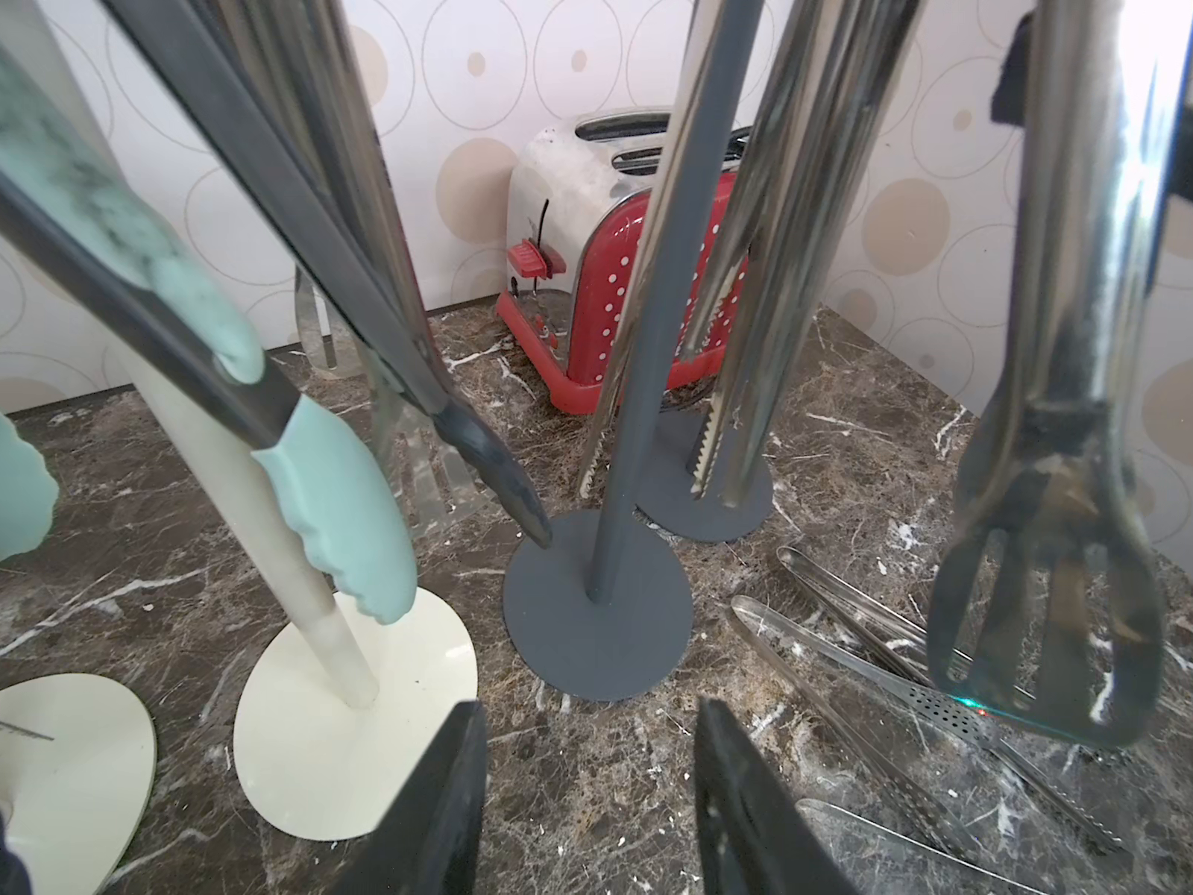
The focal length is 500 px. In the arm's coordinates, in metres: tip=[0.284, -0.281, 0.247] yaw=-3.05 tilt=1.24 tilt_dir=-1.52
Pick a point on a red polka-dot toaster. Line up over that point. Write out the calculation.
Red polka-dot toaster: pixel (581, 178)
Where the gripper would land: (538, 877)
Offset right in the image: about 0.002 m
Offset up in the image: about 0.380 m
Image right, in the arm's axes = (cos(yaw), sin(yaw)) = (cos(-3.05), sin(-3.05)) = (-0.996, -0.091)
Image up, in the arm's axes = (-sin(yaw), cos(yaw)) = (0.091, -0.996)
Move = offset right * image right + offset up * image up = 0.002 * (-0.996, -0.091) + 0.380 * (0.091, -0.996) = (0.033, -0.379) m
Target = tip + move = (0.284, -0.281) + (0.033, -0.379) = (0.317, -0.660) m
Length of the move = sqrt(0.033^2 + (-0.379)^2) = 0.380 m
Already lined up (within 0.02 m)? 0.380 >= 0.02, so no
